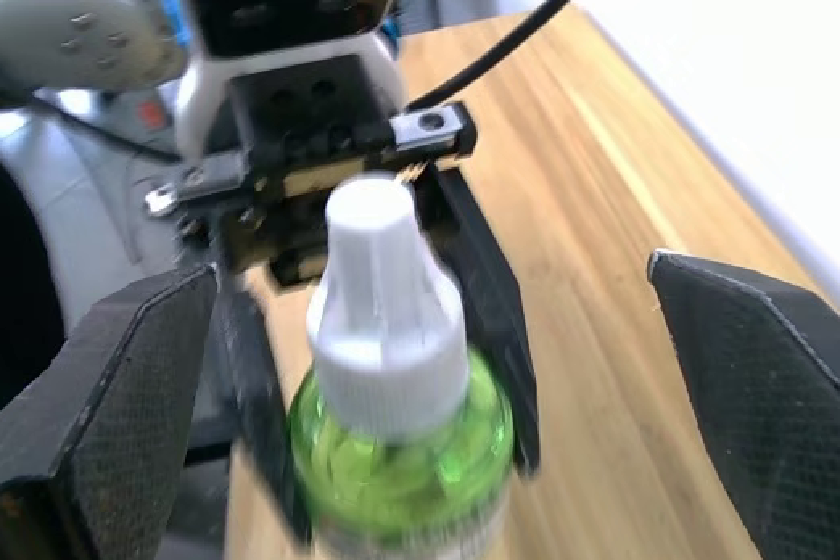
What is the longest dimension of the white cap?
About 4.5cm.
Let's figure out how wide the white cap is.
About 2.6cm.
